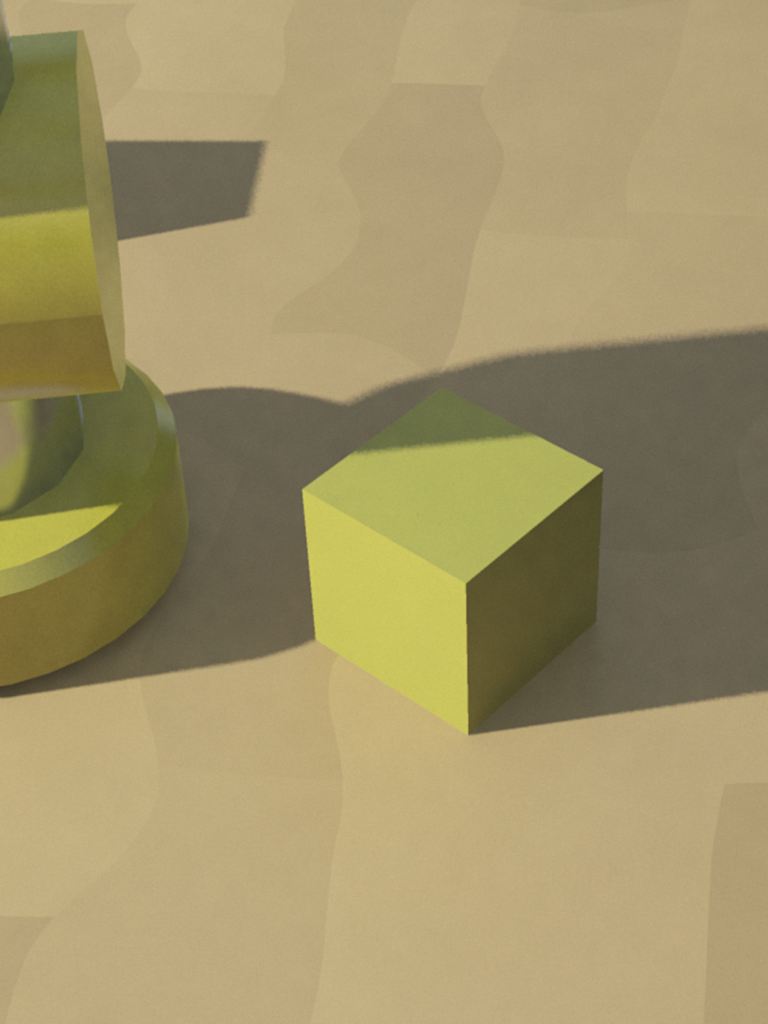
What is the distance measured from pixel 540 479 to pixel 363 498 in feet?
0.128

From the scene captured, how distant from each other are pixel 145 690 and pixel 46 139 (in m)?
0.131

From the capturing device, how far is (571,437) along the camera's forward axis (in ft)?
1.663

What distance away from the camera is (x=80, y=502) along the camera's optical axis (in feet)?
1.449

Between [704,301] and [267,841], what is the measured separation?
0.733ft

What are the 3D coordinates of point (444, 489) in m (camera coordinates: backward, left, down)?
(-0.422, -0.013, -0.005)

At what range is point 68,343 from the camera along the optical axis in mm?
397

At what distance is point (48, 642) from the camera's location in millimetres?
439

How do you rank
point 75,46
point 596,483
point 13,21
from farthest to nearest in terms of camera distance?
point 13,21 > point 596,483 > point 75,46

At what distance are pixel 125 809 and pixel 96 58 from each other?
0.340 meters

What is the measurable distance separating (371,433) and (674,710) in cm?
12.3

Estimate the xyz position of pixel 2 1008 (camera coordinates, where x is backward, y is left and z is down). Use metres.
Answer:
(-0.382, 0.075, 0.098)

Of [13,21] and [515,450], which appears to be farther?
[13,21]

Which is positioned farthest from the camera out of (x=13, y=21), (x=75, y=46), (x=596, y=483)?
(x=13, y=21)

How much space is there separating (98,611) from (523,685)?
3.89 inches

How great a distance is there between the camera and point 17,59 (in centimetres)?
39.4

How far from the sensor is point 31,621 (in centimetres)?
43.3

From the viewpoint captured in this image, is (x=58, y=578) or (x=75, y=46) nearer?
(x=75, y=46)

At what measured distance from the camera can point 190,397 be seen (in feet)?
1.726

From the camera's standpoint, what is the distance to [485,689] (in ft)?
1.401

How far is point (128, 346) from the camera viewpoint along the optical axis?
0.545 meters

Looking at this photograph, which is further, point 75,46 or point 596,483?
point 596,483

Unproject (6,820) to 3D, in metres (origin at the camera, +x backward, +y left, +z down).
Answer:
(-0.417, 0.082, 0.067)
